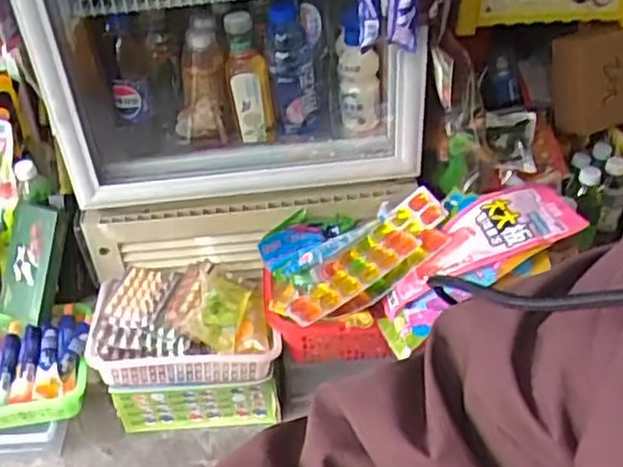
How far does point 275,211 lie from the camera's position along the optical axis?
3.464ft

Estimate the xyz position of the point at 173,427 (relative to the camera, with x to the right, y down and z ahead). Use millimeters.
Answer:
(-210, 296, 1065)

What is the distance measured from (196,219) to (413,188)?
0.324 m

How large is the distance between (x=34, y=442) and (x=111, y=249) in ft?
0.988

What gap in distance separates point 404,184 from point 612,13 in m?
0.413

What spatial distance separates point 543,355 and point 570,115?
940 mm

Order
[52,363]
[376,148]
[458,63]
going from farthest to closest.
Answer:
[376,148] → [52,363] → [458,63]

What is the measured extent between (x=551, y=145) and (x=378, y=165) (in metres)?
0.307

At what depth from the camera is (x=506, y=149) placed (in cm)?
114.6

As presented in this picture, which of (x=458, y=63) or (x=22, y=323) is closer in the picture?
(x=458, y=63)

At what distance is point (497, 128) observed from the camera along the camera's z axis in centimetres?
114.3

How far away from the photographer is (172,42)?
1.033 metres

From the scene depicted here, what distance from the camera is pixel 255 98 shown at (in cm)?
106.1

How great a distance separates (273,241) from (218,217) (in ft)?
0.328

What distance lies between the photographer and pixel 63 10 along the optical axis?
0.936 m

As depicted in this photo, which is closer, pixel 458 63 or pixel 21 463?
pixel 458 63

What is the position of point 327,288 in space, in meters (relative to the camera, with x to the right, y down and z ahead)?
(0.021, 0.076, 0.979)

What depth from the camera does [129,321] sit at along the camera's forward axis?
1001 millimetres

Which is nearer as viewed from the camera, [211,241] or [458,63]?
[458,63]

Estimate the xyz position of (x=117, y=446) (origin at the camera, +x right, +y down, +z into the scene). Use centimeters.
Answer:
(-29.0, 31.9, 104.1)

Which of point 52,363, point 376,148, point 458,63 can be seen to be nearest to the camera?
point 458,63

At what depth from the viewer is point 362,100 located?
1.056 m

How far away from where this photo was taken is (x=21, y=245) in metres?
1.044
